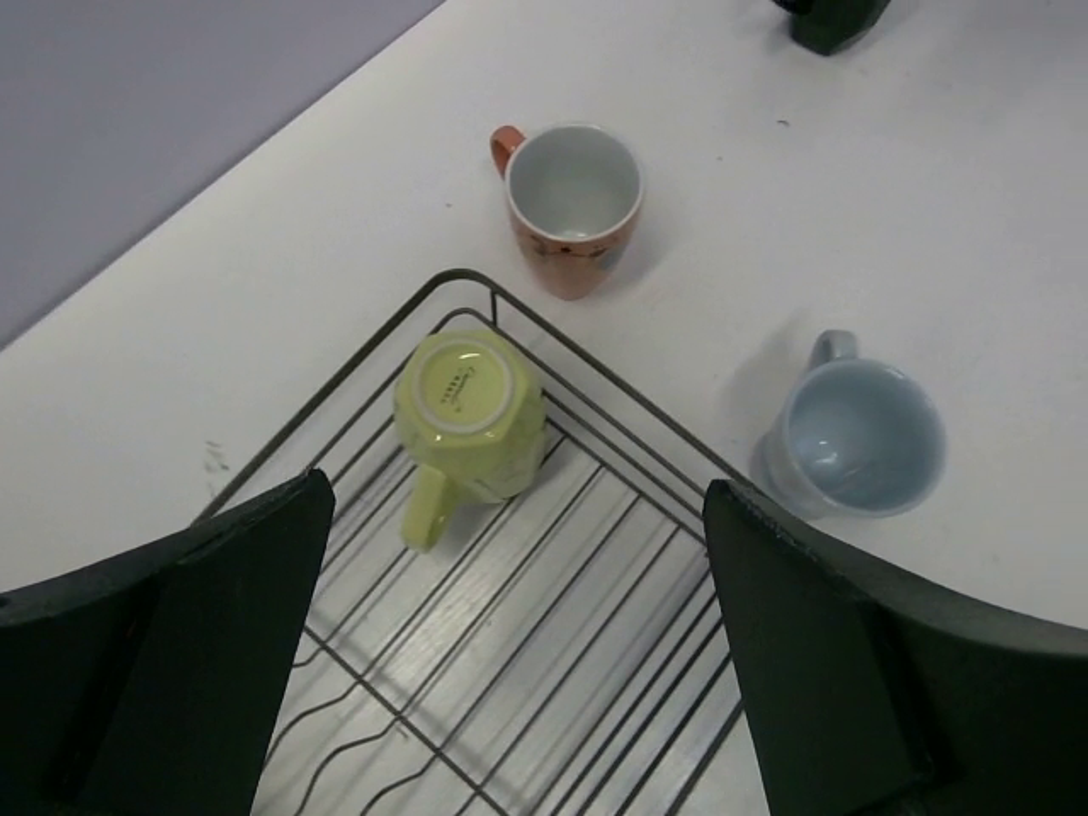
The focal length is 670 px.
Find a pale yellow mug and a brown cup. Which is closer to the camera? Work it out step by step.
Pale yellow mug: at (466, 395), depth ≈ 31.3 cm
Brown cup: at (572, 177), depth ≈ 42.3 cm
Depths: 31.3 < 42.3
Answer: pale yellow mug
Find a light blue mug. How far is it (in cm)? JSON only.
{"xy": [852, 446], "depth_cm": 41.6}
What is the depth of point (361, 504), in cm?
43.7
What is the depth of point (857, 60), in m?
0.533
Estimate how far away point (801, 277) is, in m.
0.479
